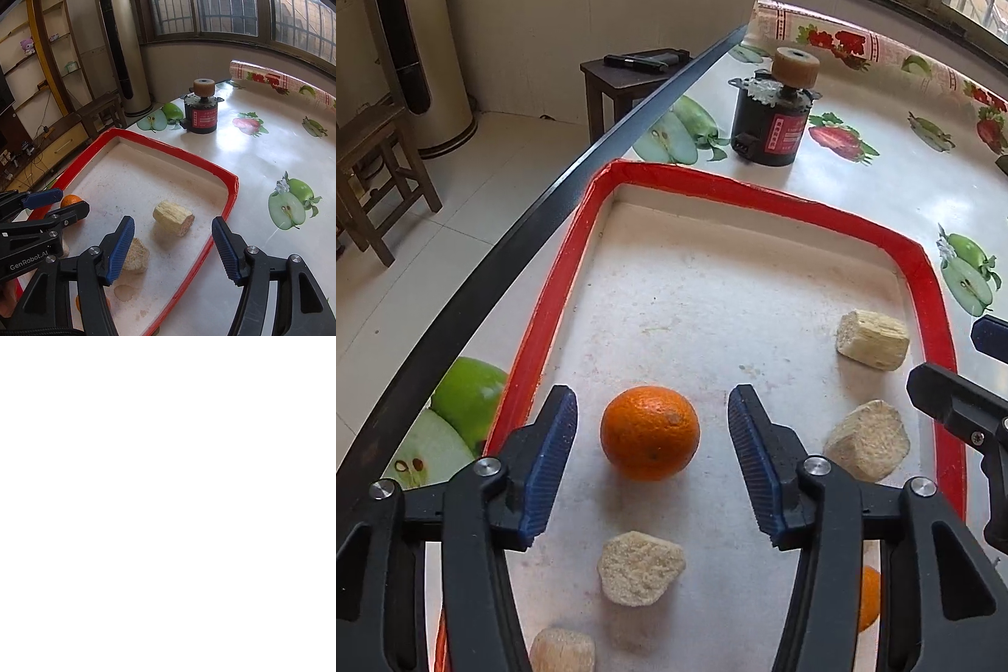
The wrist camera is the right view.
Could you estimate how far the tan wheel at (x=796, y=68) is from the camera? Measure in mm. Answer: Roughly 210 mm
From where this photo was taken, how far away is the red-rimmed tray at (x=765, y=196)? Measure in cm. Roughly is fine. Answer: Roughly 20 cm
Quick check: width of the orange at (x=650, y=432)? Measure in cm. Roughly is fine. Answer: Roughly 4 cm
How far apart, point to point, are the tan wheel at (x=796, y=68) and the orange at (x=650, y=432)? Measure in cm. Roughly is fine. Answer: Roughly 24 cm
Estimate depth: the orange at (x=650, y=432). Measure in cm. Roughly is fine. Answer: Roughly 12 cm
